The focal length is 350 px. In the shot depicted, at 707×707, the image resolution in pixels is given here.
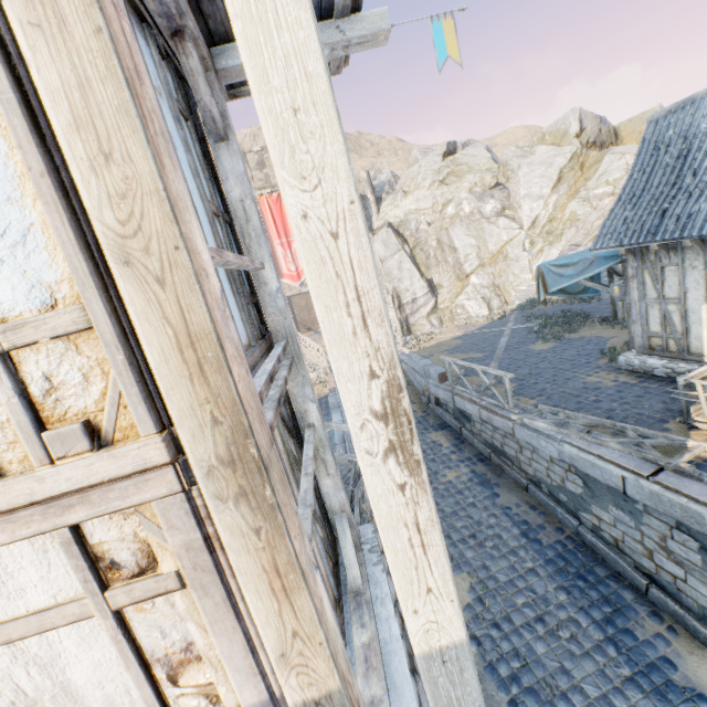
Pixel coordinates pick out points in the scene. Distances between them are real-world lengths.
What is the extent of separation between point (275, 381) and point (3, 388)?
1.79 m

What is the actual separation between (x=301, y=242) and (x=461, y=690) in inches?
84.2

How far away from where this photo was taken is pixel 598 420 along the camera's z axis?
25.2ft

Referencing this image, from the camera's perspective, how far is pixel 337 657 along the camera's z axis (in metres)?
1.62

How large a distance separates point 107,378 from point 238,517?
762mm

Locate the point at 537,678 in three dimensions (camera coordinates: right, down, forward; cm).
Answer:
(298, 527, 572)

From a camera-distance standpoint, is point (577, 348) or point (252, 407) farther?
point (577, 348)

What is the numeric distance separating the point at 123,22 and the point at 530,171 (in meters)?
35.4

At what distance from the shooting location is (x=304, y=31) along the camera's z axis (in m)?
1.10

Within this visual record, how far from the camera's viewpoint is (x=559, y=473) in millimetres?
7809

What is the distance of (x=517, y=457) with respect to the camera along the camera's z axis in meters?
9.16

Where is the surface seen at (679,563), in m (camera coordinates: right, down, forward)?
(5.29, 3.41, 5.73)

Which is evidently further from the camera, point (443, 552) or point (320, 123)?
point (443, 552)

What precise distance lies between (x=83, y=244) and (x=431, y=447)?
11.2 m

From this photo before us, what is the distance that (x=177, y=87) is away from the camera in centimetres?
332

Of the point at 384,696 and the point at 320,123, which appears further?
the point at 384,696

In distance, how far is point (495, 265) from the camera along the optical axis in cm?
3066

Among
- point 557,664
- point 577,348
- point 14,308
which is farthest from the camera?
point 577,348

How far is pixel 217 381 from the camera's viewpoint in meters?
1.27

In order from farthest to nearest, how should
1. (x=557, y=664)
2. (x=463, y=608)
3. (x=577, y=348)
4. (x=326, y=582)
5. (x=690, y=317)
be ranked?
(x=577, y=348), (x=690, y=317), (x=463, y=608), (x=557, y=664), (x=326, y=582)

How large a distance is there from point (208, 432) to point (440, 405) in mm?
12150

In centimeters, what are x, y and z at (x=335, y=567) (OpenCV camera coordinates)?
(-23, 269, 445)

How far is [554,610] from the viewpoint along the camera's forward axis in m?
6.55
